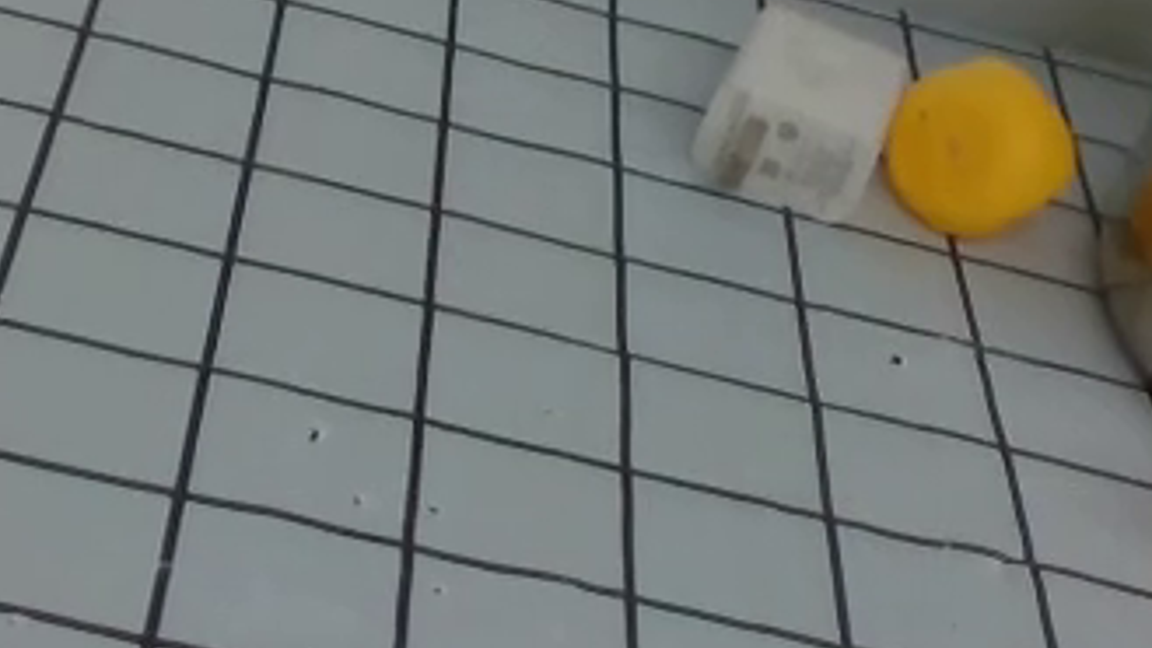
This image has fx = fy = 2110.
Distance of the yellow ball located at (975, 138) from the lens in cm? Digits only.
61

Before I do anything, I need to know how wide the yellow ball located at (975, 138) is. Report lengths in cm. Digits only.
5

